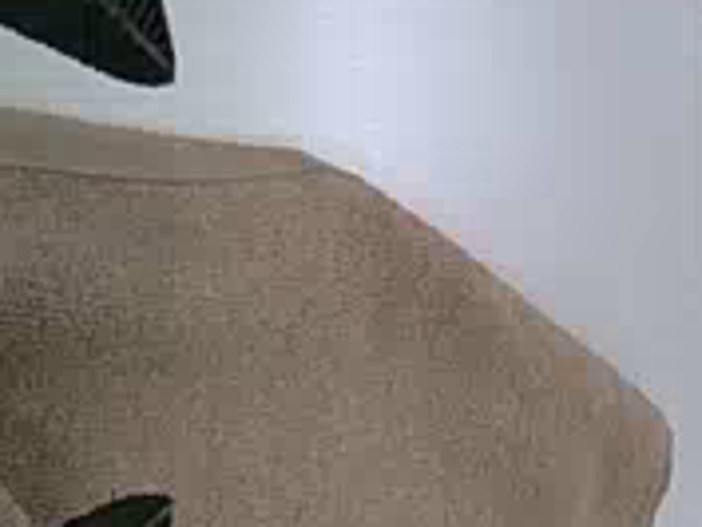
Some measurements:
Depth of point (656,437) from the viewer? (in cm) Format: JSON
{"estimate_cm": 36.9}
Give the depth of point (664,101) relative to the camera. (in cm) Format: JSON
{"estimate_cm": 44.2}
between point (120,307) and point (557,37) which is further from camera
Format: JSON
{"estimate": "point (557,37)"}
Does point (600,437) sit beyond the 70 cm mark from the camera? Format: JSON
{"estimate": false}
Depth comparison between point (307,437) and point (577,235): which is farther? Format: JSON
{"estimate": "point (577,235)"}
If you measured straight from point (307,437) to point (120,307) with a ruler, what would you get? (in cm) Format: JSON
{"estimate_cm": 7.2}
